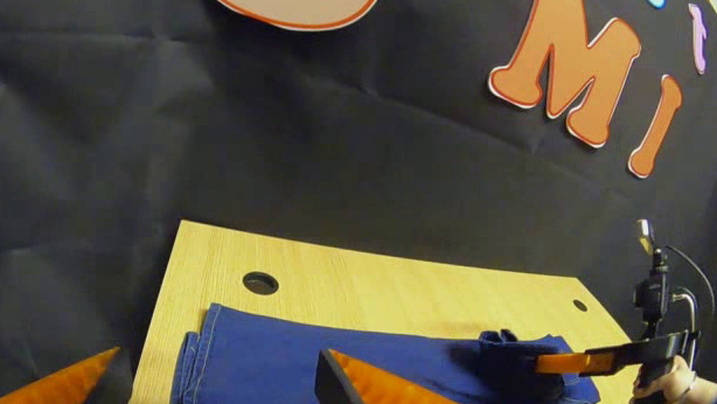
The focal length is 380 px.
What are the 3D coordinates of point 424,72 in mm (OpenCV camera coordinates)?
(105, -200, 499)

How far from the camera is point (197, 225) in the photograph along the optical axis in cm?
53.8

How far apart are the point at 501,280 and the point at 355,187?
0.411 metres

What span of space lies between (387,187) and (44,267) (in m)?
0.552

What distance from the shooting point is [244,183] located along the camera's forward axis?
0.530m

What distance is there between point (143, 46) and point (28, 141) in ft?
0.702

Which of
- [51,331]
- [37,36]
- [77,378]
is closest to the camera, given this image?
[77,378]

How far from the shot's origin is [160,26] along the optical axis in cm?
36.5

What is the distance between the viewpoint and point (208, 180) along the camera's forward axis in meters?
0.507

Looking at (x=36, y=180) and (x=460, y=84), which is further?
(x=460, y=84)

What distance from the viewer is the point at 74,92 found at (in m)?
0.351

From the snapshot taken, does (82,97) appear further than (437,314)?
No

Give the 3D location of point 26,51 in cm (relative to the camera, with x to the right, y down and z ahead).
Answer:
(-38.8, -22.4, 28.9)

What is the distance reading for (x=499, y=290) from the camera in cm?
69.6

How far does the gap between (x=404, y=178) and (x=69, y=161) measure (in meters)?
0.498

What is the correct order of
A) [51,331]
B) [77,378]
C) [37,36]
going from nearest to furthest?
1. [77,378]
2. [37,36]
3. [51,331]

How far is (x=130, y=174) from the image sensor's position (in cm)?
44.9

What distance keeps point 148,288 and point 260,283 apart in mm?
218

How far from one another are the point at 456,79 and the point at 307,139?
0.804ft

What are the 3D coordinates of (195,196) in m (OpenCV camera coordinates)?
(-0.239, -0.009, 0.513)

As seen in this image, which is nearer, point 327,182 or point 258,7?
point 258,7

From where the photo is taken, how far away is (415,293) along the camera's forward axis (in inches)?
22.95

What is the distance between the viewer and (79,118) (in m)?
0.371
